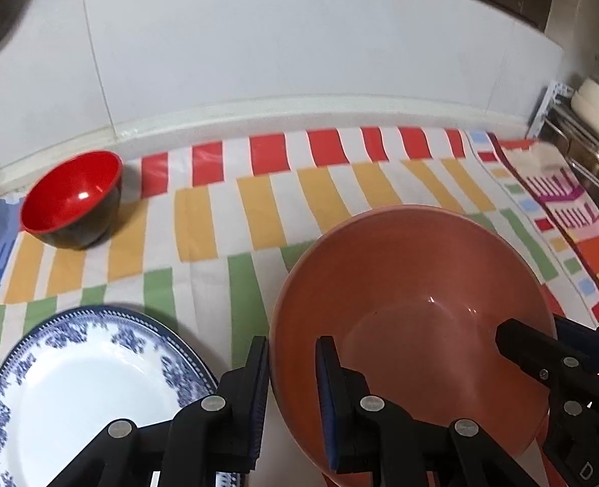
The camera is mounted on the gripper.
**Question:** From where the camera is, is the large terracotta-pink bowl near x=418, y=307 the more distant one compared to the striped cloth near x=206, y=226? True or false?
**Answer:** false

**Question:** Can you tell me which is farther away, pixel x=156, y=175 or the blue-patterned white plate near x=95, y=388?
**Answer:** pixel x=156, y=175

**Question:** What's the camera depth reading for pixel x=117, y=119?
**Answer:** 31.2 centimetres

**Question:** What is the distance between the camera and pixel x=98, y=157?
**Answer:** 26.7 centimetres

